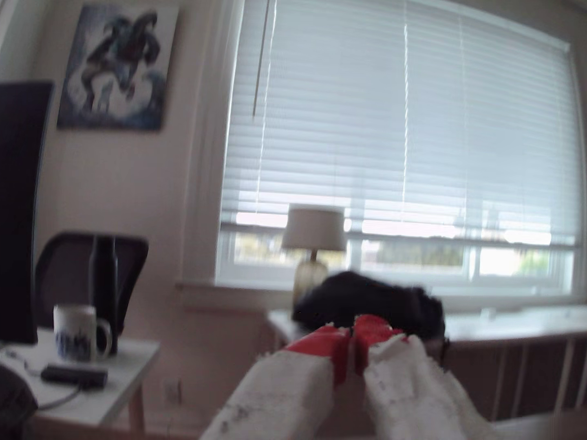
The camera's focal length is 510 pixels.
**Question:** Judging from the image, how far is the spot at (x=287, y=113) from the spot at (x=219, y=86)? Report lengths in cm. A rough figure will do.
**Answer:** 24

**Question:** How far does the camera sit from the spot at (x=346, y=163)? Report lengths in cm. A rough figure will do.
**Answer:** 164

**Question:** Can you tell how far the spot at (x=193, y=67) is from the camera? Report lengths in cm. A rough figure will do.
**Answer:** 155

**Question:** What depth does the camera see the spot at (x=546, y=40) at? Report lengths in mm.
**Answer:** 1829

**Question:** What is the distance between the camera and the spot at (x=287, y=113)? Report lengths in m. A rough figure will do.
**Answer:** 1.61

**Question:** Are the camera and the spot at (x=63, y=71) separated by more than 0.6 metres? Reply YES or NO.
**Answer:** YES

